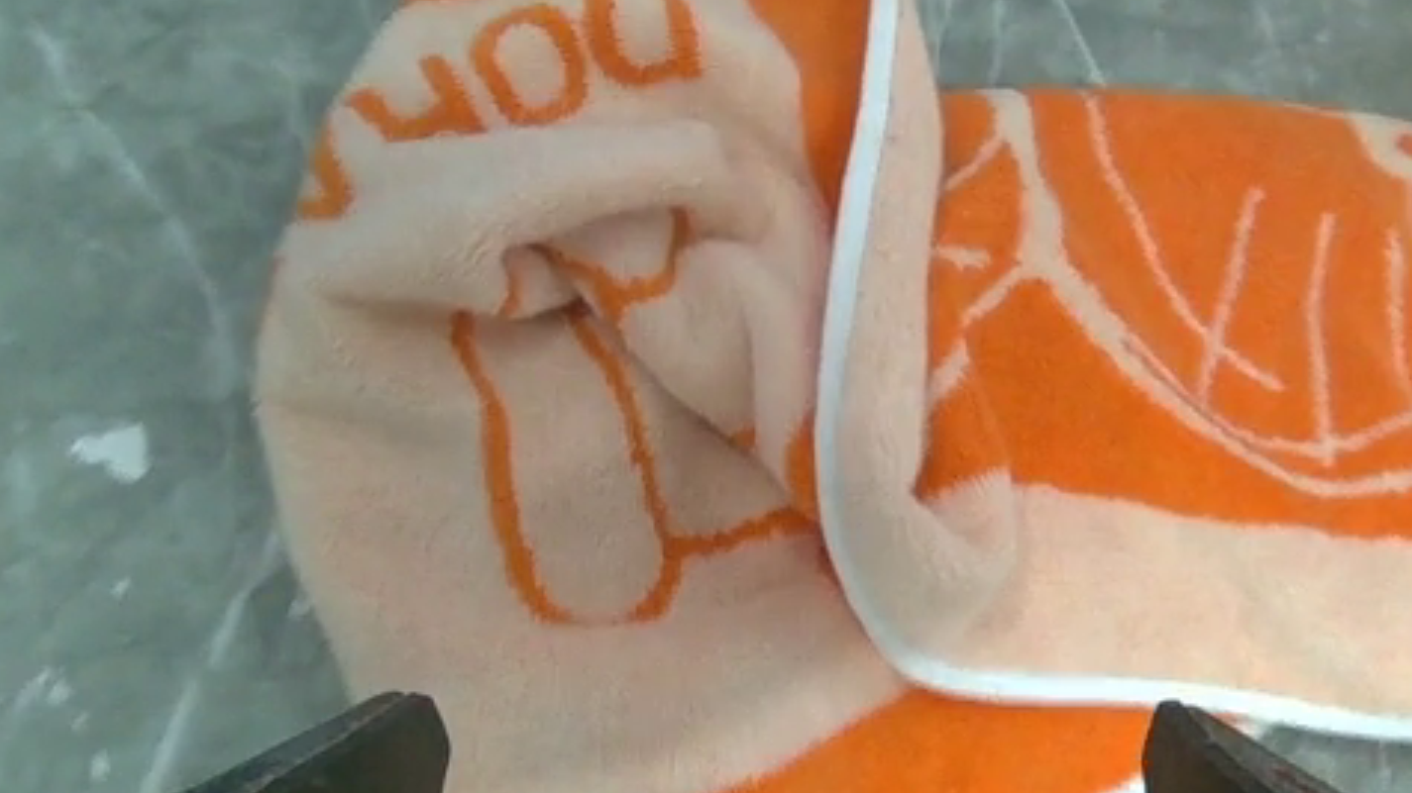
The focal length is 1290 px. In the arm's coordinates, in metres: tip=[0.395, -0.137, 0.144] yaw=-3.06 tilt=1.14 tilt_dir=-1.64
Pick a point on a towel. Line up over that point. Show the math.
Towel: at (875, 423)
Going straight down, the gripper lands at: (632, 788)
Gap right in the image ≈ 0.037 m
Gap up in the image ≈ 0.067 m
Image right, in the arm's axes = (cos(yaw), sin(yaw)) = (cos(-3.06), sin(-3.06)) = (-0.997, -0.082)
Image up, in the arm's axes = (-sin(yaw), cos(yaw)) = (0.082, -0.997)
Move = gap right × image right + gap up × image up = 0.037 × (-0.997, -0.082) + 0.067 × (0.082, -0.997) = (-0.031, -0.070) m
New position = tip + move = (0.395, -0.137) + (-0.031, -0.070) = (0.364, -0.207) m
Length of the move = √((-0.031)² + (-0.070)²) = 0.077 m
Lined up before the move (within 0.02 m)? 0.077 ≥ 0.02, so no
